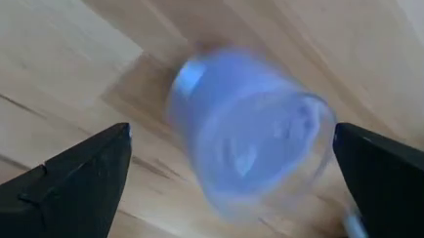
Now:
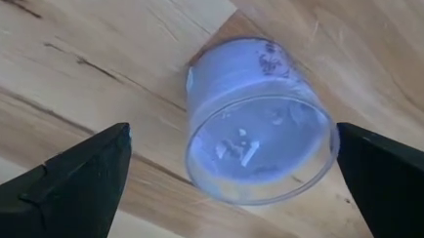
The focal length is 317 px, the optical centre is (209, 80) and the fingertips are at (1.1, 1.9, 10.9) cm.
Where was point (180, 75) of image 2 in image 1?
[93, 109]
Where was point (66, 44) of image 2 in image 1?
out of view
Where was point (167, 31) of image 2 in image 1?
[79, 69]
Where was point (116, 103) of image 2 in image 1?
[30, 132]
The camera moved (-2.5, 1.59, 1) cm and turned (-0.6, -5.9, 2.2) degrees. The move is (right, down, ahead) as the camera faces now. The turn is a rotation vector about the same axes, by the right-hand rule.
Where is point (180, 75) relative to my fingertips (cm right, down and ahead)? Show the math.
Match in image 1: (93, 109)
Lens distortion: small
Without the rotation = (93, 109) rotated by (0.6, 5.9, -2.2) degrees = (130, 108)
Parallax in x = 130 - 180 = -50 px
Pixels from centre = 130 - 209 = -79 px
Depth = (focal length · move right - pixels from centre · move ahead) / parallax = (317 · (-2.5) - (-79) · 1) / (-50) = (-792.5 - (-79)) / (-50) = -713.5 / (-50) = 14.3 cm
Right of the camera = (x - centre x) · depth / focal length = (180 - 209) · 14.3 / 317 = -1.3 cm
Down from the camera = (y - centre y) · depth / focal length = (75 - 80) · 14.3 / 317 = -0.2 cm
Offset = (right, down, depth) - fingertips = (-1.3, -0.2, 14.3) - (1.1, 1.9, 10.9) = (-2.4, -2.1, 3.4) cm
Between the fingers? no
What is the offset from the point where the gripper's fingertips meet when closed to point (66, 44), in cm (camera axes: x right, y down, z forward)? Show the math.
Match in image 1: out of view, so can't triangulate
Depth ≈ 13.0 cm
Right of the camera = (x - centre x) · depth / focal length = (66 - 209) · 13.0 / 317 = -5.9 cm
Down from the camera = (y - centre y) · depth / focal length = (44 - 80) · 13.0 / 317 = -1.5 cm
Offset = (right, down, depth) - fingertips = (-5.9, -1.5, 13.0) - (1.1, 1.9, 10.9) = (-7.0, -3.4, 2.1) cm
Between the fingers? no
